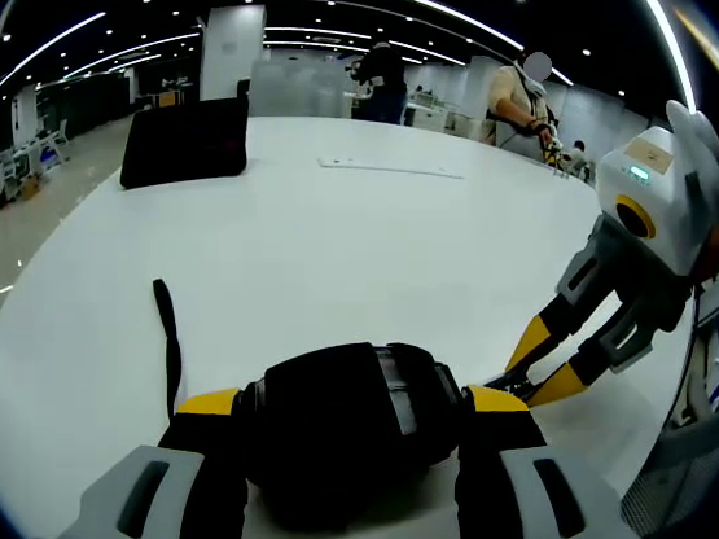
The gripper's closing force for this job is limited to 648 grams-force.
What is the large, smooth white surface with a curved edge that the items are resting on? It is a white table.
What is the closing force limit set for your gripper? The closing force limit is 648 grams-force.
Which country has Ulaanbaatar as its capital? Mongolia
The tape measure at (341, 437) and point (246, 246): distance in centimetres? 22.8 centimetres
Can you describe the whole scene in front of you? A white table with a curved edge fills most of the view, with a bulky black item between my gripper fingers and a second gripper reaching in from the right. A flat black object and a thin white strip lie farther back on the table. Beyond it is a large office-like room with bright linear ceiling lights and a few people.
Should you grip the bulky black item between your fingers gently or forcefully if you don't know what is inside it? Gently
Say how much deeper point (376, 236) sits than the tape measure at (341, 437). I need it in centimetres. 24.0 centimetres
